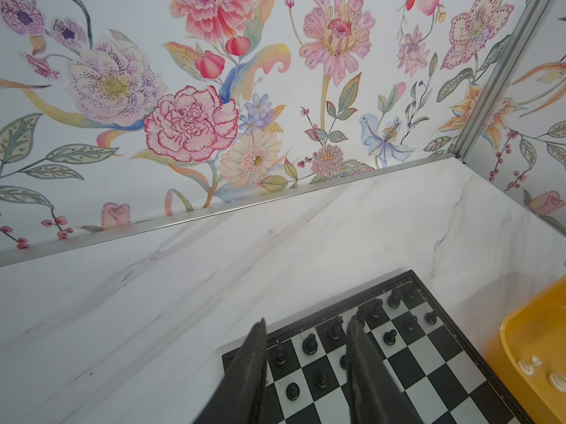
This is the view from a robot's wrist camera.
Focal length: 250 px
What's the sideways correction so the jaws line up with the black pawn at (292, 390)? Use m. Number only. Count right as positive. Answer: -0.015
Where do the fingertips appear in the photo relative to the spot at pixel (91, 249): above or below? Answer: below
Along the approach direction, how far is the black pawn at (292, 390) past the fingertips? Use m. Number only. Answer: 0.105
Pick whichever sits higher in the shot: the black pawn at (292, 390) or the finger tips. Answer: the finger tips
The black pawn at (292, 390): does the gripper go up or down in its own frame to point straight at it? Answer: down
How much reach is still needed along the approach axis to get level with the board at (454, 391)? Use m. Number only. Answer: 0.112
